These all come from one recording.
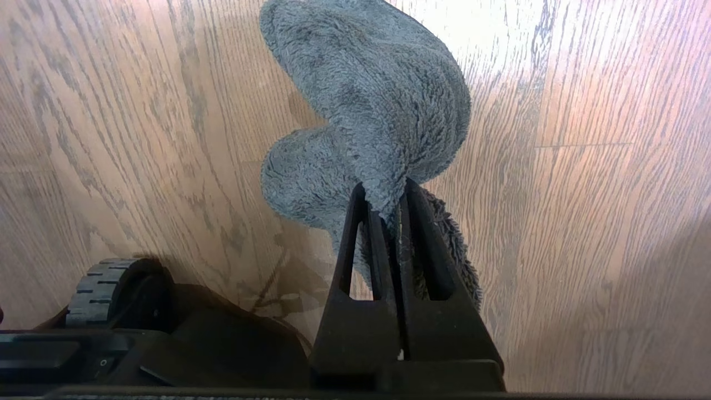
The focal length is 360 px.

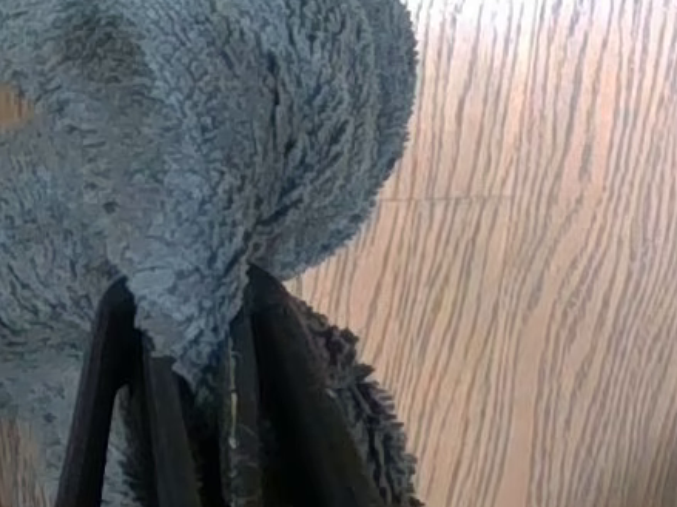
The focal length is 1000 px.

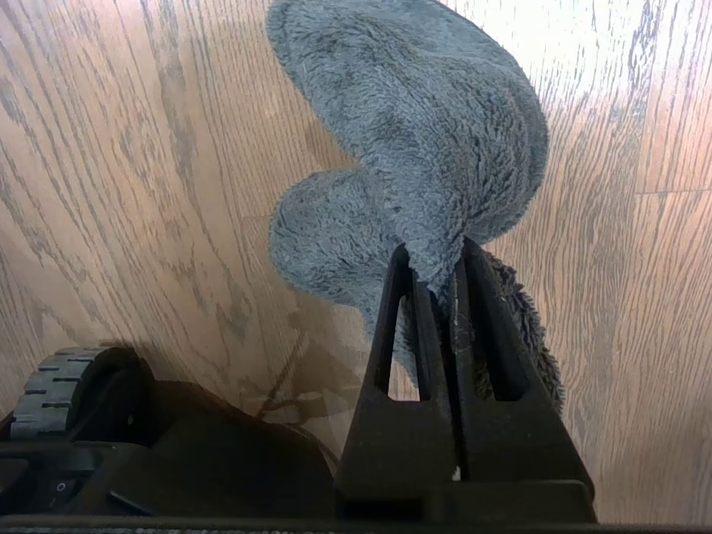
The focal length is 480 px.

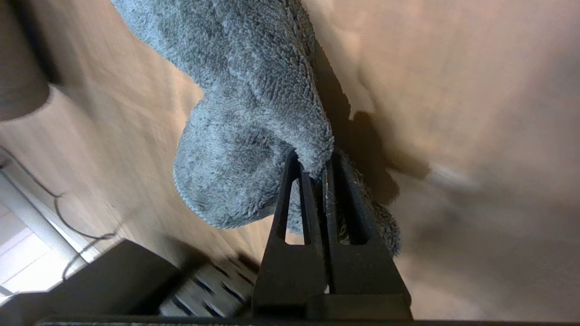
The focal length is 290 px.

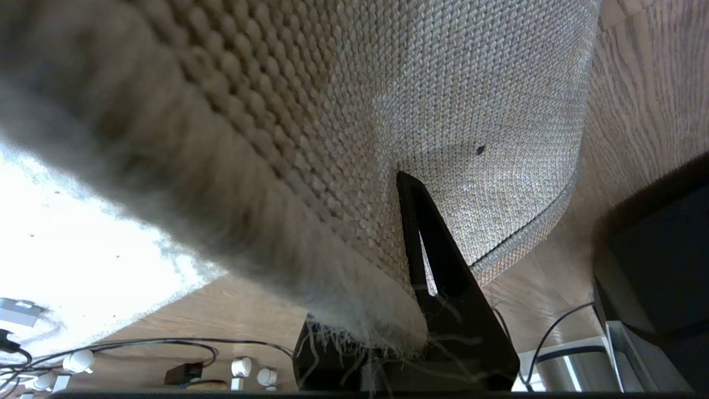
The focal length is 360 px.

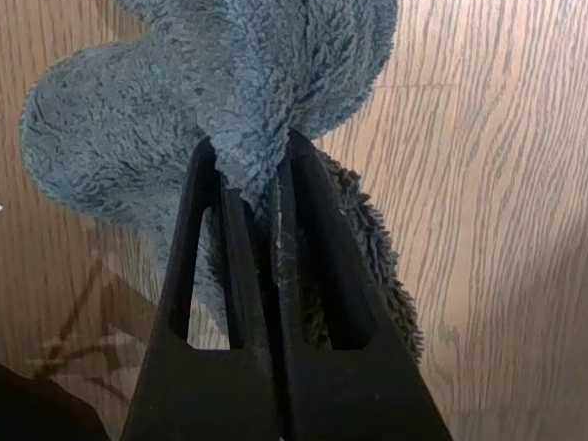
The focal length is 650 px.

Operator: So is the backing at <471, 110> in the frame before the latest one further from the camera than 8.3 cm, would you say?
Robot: Yep.
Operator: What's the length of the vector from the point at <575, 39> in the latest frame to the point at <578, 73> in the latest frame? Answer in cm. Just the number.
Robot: 2.6
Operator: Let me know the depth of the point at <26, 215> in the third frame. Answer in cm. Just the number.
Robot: 49.5
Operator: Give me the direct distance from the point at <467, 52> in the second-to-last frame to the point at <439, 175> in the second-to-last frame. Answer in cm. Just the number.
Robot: 5.7
